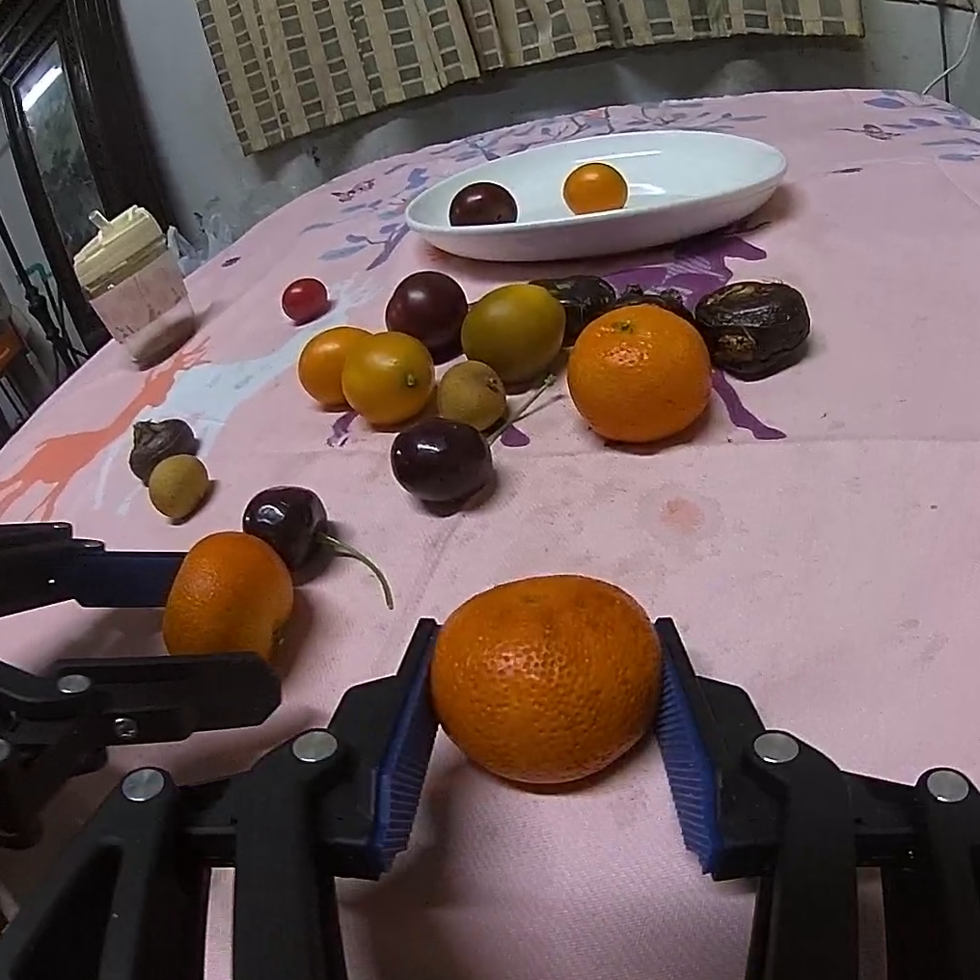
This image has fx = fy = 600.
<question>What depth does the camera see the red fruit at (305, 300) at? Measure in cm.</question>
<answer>about 35.1 centimeters</answer>
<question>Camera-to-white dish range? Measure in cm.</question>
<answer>about 38.1 centimeters</answer>
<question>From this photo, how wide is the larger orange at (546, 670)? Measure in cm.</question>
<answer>about 4.1 centimeters</answer>
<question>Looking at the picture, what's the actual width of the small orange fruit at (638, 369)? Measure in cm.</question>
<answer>about 4.4 centimeters</answer>
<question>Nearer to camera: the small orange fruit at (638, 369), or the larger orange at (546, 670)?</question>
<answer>the larger orange</answer>
